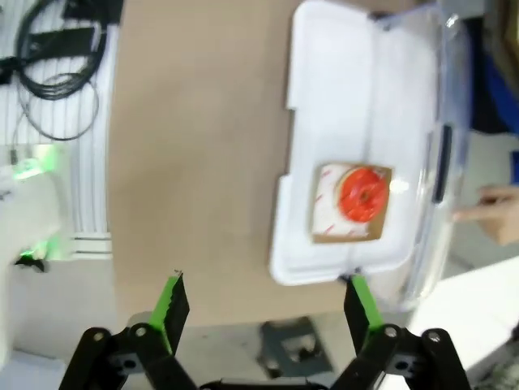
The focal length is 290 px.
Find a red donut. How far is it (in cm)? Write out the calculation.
Location: (362, 191)
Edge pixels: (362, 167), (362, 222)
Size in the image = 222 − 167 = 55 px
True size ≈ 9.2 cm
Distance from the camera = focal length × true size / size in the image = 290 × 9.2 / 55 = 48.5 cm
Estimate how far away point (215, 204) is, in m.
0.437
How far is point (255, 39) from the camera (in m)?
0.391
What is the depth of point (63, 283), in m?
1.187
